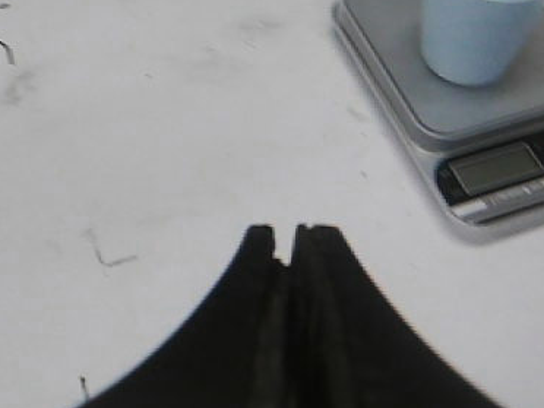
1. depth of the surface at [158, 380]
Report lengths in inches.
About 2.9 inches from the camera.
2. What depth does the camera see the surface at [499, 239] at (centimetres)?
Around 42.9 centimetres.
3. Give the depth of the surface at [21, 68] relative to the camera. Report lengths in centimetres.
Somewhere near 49.7 centimetres.
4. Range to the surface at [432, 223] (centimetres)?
It's about 43.5 centimetres away.
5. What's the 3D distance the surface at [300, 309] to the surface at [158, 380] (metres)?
~0.039 metres
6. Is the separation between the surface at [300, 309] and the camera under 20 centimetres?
Yes.
